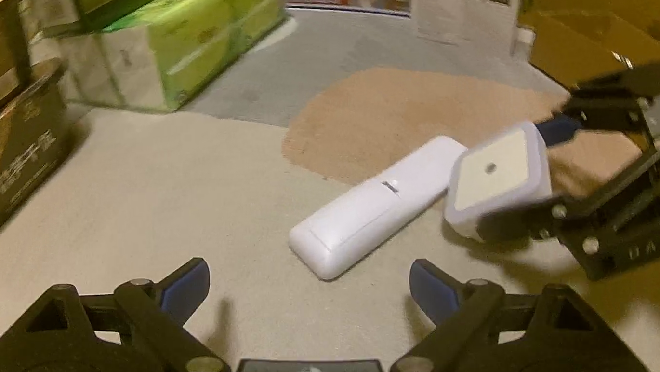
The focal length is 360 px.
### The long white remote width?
The true width of the long white remote is 3.5 centimetres.

